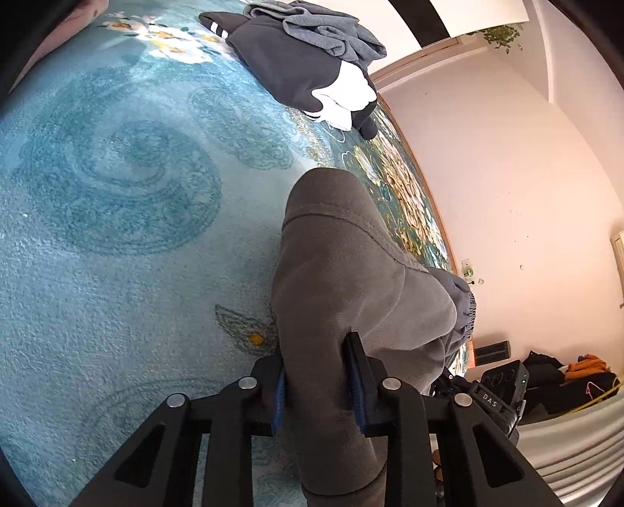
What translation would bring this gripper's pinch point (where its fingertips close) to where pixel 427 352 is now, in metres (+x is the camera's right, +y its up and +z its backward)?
(0.083, -0.023, -0.027)

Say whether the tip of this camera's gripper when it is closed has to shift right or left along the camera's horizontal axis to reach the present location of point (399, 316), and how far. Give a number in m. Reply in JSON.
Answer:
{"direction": "right", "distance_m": 0.052}

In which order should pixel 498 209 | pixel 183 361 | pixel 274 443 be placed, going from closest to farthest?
pixel 183 361
pixel 274 443
pixel 498 209

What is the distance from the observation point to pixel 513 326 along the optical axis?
1.457 meters

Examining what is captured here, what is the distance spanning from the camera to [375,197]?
0.362 m

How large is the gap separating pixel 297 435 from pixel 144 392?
0.236ft

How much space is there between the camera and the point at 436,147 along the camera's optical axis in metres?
2.079

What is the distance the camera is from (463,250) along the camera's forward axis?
1848 millimetres

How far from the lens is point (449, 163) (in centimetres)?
197.9

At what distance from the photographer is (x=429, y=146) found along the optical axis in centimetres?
213.9

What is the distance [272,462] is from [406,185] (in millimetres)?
722

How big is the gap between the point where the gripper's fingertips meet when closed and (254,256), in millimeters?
62

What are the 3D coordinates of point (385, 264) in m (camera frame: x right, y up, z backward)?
(0.038, 0.005, -0.126)

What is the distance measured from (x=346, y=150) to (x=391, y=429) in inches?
15.00

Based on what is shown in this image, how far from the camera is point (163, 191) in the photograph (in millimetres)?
108

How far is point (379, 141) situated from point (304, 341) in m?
0.649

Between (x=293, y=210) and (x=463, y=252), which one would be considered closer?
(x=293, y=210)

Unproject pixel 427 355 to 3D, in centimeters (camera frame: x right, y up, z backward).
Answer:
(8.3, -5.9, -15.6)

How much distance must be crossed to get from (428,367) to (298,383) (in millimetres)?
108

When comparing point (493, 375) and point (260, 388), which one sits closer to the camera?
point (260, 388)

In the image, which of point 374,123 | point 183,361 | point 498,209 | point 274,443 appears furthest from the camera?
point 498,209

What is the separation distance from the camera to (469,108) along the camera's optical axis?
179.1 cm

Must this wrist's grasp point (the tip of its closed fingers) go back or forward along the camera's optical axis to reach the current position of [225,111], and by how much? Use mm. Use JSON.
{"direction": "forward", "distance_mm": 35}

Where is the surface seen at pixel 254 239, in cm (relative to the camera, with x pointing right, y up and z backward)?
(-4.0, 2.3, -15.2)

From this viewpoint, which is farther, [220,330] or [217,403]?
[220,330]

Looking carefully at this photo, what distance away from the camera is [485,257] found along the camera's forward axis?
1.705 m

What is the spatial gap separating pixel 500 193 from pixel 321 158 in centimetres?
224.6
